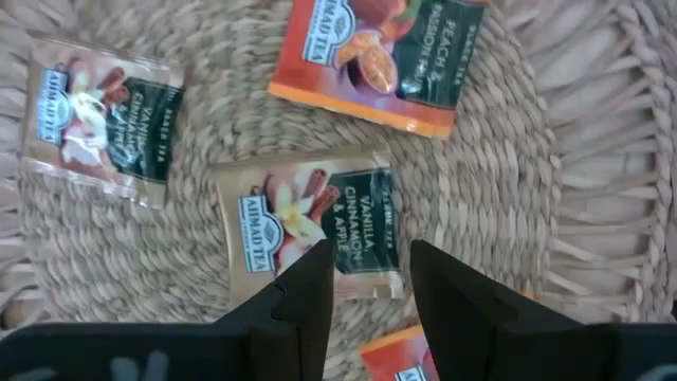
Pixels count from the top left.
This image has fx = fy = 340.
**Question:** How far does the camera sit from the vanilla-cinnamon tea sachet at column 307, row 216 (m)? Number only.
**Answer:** 0.152

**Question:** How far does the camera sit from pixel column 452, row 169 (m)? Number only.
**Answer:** 0.144

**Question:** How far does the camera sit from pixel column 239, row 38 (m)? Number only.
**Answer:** 0.149

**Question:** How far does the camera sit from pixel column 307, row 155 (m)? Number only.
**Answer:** 0.149

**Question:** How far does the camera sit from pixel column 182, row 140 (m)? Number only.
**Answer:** 0.158

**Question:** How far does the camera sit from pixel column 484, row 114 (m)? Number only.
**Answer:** 0.141

